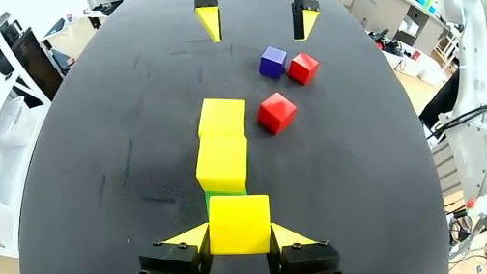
open gripper how much for the held yellow cube at pixel (239, 225)?
32 mm

